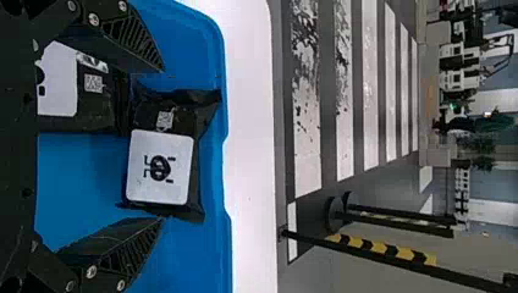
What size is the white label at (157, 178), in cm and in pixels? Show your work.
Real size ~ 6.5 cm
Edge pixels: (155, 203), (163, 134)
Apparent size = sqrt((163 - 155)**2 + (203 - 134)**2) = 69 px
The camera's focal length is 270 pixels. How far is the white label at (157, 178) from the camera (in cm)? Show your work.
Depth = focal length * real size / apparent size = 270 * 6.5 / 69 = 25.4 cm
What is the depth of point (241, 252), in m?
0.396
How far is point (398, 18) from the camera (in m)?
4.233
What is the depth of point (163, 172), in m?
0.242
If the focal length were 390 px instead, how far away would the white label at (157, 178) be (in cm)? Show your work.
Depth = focal length * real size / apparent size = 390 * 6.5 / 69 = 36.7 cm
